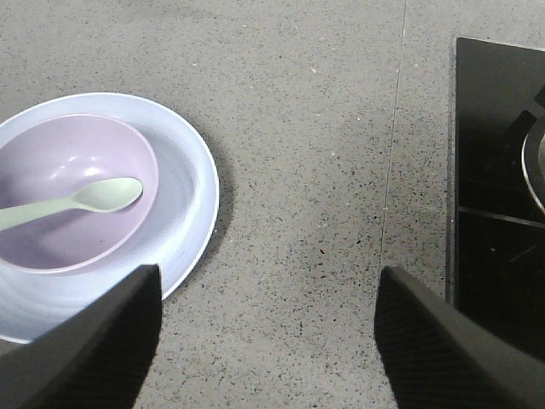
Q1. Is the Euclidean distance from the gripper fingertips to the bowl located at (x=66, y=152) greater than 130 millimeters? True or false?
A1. true

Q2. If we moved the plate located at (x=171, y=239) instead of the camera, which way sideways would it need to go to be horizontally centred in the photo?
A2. right

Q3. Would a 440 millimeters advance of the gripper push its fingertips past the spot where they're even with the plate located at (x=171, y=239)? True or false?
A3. true

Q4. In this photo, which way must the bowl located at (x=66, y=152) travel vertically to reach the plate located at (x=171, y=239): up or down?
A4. down

